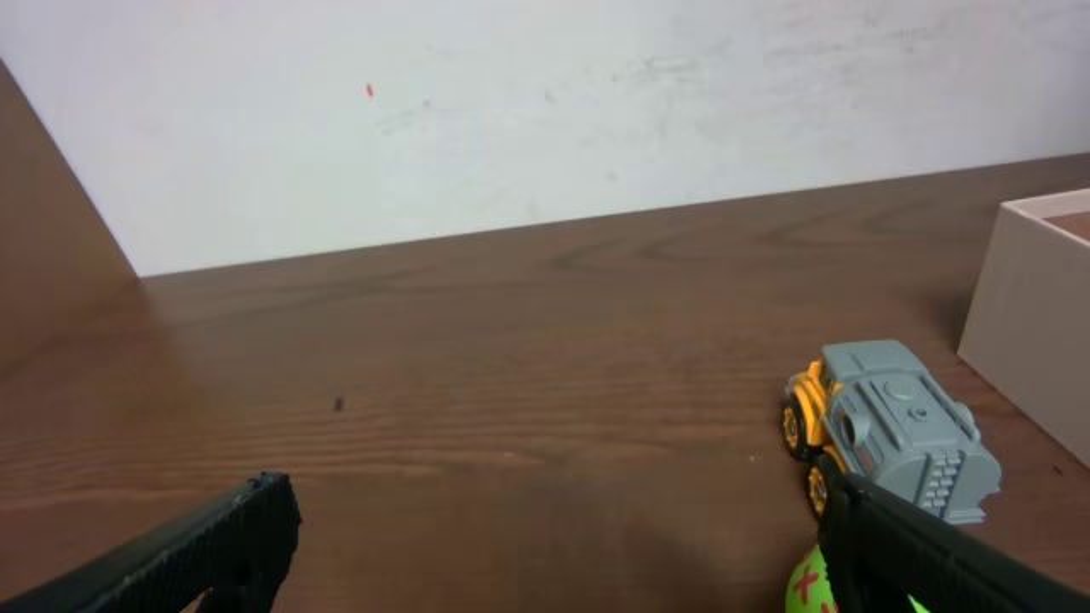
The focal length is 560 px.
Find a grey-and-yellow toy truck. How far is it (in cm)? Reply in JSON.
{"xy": [872, 414], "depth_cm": 23.0}
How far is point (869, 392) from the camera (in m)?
0.237
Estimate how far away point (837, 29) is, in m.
0.498
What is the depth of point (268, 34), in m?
0.507
